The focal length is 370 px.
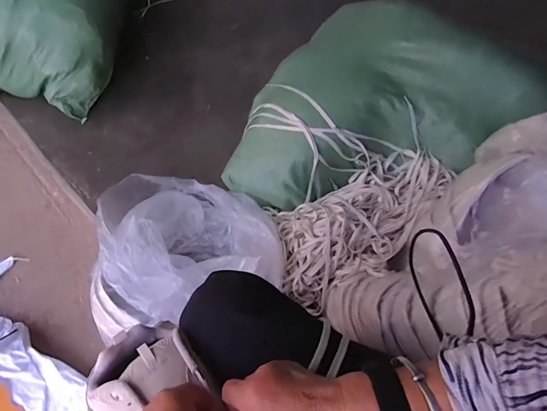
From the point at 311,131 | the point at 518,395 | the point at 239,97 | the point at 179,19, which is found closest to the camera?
the point at 518,395

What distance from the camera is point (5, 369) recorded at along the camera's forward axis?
64.9cm

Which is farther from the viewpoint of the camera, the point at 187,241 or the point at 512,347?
the point at 187,241

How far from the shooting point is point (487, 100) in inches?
29.65

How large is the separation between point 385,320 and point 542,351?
35.5cm

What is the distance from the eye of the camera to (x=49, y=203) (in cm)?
94.5

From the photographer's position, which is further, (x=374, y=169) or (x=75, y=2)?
(x=75, y=2)

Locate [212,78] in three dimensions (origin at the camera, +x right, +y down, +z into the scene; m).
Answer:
(-0.219, -0.448, 1.280)

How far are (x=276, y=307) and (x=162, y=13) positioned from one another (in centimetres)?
150.5

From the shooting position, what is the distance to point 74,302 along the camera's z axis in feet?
2.68

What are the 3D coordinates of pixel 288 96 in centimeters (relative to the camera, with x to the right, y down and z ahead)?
(2.9, -24.1, 82.4)

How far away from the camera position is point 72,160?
1029mm

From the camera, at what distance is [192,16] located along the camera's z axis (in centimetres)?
154.5

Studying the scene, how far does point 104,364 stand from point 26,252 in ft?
2.23

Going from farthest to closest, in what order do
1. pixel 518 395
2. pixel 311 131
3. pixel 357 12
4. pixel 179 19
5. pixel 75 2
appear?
pixel 179 19 → pixel 75 2 → pixel 357 12 → pixel 311 131 → pixel 518 395

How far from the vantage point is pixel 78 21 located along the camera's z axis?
0.96 meters

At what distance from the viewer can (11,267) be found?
82.9 centimetres

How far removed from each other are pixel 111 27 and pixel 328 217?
104.2 centimetres

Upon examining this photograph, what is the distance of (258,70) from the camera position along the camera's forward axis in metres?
1.37

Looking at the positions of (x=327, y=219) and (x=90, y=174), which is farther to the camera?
(x=90, y=174)

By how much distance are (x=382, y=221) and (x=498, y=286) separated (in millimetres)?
263

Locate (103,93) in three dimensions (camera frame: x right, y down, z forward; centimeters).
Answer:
(-57.2, -37.7, 116.0)

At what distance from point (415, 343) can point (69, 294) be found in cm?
74.4
